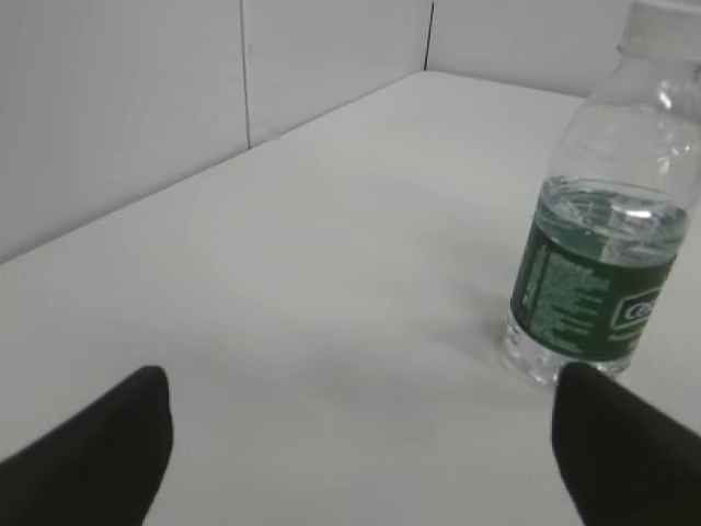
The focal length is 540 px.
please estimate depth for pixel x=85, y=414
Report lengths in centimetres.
9cm.
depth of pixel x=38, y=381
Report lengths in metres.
Estimated at 0.26m.
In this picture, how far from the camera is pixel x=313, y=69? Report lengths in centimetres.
I'd say 58cm.
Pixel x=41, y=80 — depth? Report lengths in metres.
Estimated at 0.33m.
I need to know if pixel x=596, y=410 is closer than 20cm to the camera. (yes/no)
Yes.
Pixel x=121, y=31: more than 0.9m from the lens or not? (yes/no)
No.
